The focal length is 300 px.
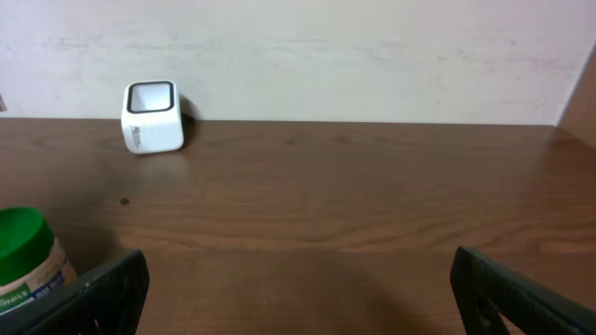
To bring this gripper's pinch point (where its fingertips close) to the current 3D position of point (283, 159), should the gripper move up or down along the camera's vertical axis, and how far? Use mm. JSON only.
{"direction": "up", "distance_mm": 45}

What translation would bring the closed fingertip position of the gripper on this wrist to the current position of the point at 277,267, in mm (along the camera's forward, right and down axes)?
(203, -18, 65)

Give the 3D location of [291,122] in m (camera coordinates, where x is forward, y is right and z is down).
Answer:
(0.606, -0.007, -0.088)

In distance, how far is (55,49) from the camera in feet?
1.771

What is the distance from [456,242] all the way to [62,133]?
66.0 cm

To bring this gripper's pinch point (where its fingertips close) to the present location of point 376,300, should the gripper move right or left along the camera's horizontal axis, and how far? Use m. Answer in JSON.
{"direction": "right", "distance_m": 0.072}

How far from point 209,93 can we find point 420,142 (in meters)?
0.403

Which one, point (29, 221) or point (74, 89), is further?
point (74, 89)

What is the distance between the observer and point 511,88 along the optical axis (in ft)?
1.875

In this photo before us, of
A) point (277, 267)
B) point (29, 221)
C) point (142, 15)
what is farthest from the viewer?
point (142, 15)

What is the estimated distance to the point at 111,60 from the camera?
54.9 centimetres

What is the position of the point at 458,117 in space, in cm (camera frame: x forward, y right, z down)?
(60.3, 32.8, -9.8)

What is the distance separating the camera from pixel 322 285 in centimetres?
28.0

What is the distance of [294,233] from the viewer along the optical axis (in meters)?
0.339

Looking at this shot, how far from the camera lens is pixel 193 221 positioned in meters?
0.353

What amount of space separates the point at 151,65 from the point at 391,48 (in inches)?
17.23

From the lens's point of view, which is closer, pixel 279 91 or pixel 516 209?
pixel 516 209

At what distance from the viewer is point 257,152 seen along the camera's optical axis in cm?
50.1

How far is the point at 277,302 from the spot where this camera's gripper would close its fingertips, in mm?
190

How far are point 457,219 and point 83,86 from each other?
2.218ft

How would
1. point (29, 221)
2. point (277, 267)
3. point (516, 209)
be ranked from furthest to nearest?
point (516, 209) > point (277, 267) > point (29, 221)

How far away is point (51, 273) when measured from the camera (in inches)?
8.72

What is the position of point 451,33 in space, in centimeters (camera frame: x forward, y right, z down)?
(52.1, 27.1, -23.2)

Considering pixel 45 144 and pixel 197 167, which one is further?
pixel 45 144

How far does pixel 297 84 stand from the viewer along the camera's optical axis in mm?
571

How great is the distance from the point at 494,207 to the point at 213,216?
0.351m

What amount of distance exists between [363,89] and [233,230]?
1.239 feet
